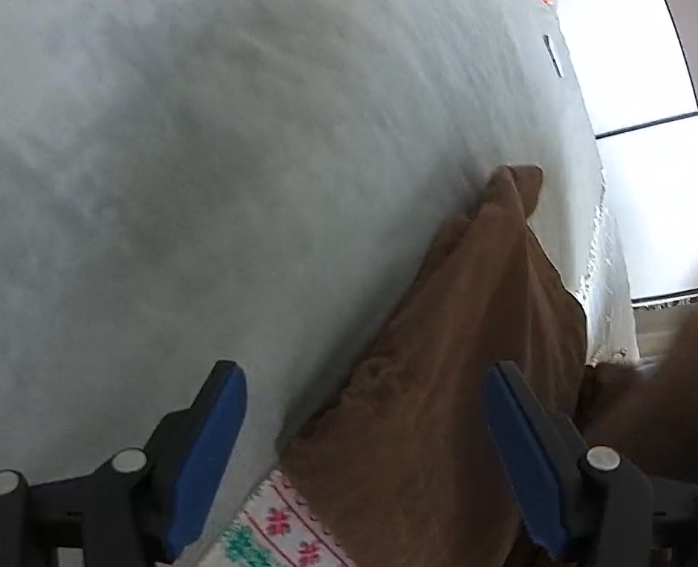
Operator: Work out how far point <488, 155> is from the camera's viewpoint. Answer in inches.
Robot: 15.8 inches
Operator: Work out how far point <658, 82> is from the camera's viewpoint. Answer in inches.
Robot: 58.3 inches
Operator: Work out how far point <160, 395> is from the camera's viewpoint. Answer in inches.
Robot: 6.2 inches
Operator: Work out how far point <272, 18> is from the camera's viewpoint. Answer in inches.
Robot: 8.5 inches
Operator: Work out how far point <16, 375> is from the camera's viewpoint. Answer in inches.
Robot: 4.6 inches
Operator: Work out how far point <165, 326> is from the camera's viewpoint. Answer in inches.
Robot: 6.4 inches
